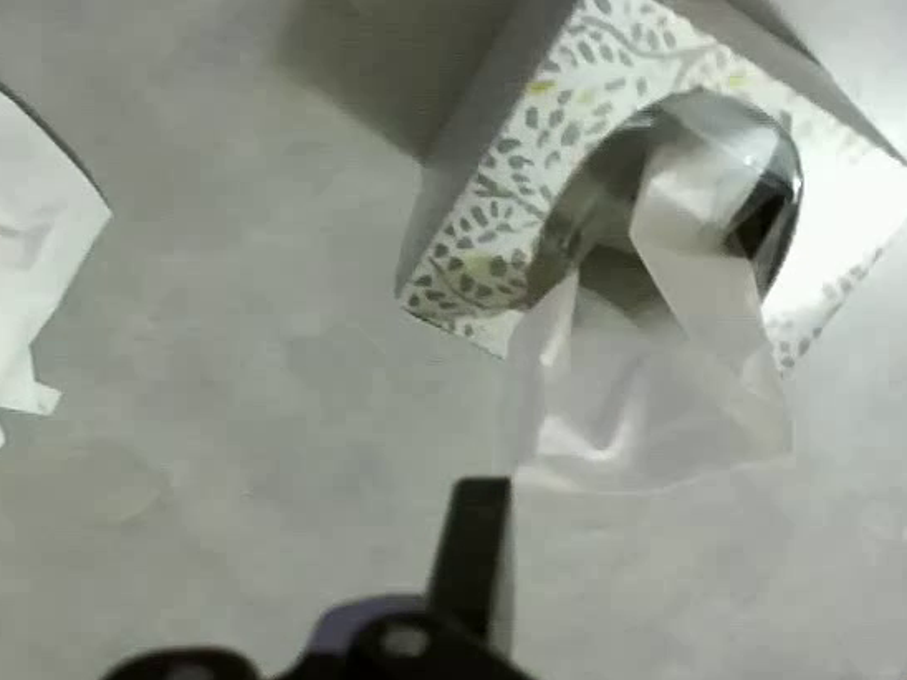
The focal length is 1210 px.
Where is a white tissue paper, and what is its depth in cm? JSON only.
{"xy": [643, 391], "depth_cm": 31.1}
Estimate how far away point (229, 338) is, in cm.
49.8
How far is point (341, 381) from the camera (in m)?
0.509
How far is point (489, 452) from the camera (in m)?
0.528
